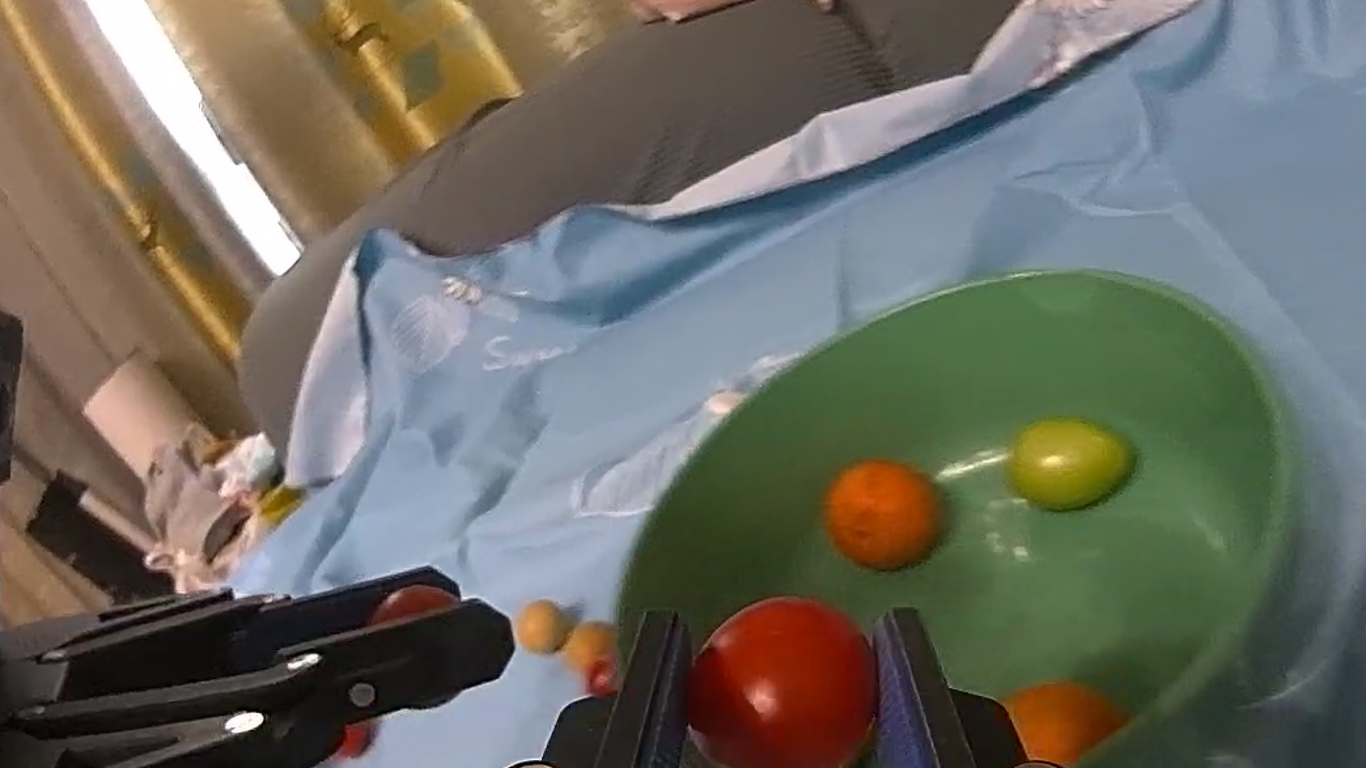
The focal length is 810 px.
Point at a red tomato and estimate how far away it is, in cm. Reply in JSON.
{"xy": [781, 699], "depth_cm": 11.0}
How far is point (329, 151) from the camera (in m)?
1.037
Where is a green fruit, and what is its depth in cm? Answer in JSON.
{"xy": [1064, 462], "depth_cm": 27.0}
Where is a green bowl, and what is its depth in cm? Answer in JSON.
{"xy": [1137, 592], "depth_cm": 23.9}
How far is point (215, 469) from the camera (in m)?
0.812
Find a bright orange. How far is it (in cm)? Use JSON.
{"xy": [883, 516], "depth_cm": 28.8}
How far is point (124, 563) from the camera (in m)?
1.144
